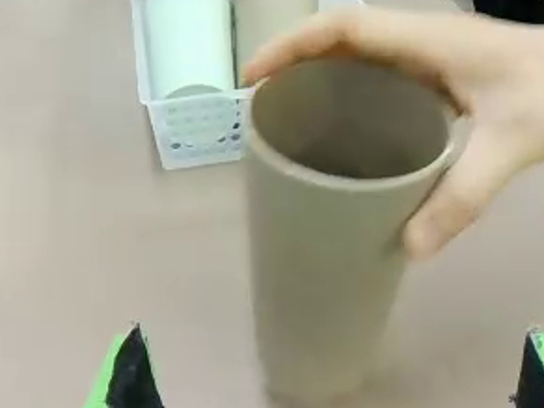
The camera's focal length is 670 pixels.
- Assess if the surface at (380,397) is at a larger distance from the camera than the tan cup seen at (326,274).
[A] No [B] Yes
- [B] Yes
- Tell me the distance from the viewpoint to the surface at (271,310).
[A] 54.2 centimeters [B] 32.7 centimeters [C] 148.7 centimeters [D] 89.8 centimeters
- [B] 32.7 centimeters
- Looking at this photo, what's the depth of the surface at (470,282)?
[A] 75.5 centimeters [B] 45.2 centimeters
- [B] 45.2 centimeters
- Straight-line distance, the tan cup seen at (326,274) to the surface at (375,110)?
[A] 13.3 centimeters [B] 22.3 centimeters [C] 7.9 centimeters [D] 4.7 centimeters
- [C] 7.9 centimeters
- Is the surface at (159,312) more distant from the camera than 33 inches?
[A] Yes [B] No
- [B] No
